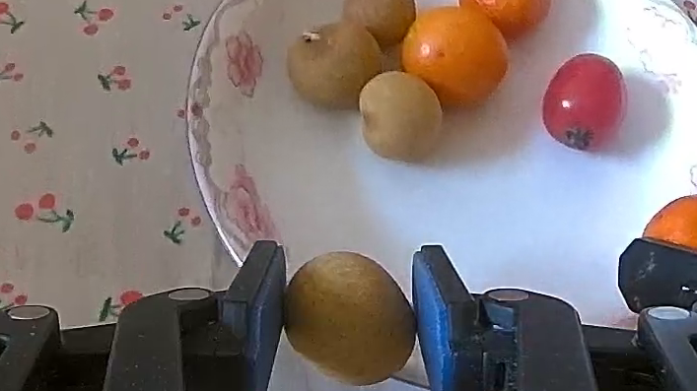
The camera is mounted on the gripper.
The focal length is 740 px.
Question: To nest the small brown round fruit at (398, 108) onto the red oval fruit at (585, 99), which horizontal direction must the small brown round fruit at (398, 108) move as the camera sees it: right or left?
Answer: right

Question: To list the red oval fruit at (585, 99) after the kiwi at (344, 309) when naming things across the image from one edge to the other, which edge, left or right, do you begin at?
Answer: left

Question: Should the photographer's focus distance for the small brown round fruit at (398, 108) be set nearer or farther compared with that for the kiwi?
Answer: farther

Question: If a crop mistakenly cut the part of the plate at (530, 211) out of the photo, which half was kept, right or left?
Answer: left

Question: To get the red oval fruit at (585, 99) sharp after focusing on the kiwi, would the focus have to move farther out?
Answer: yes

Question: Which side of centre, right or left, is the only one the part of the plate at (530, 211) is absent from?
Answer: left

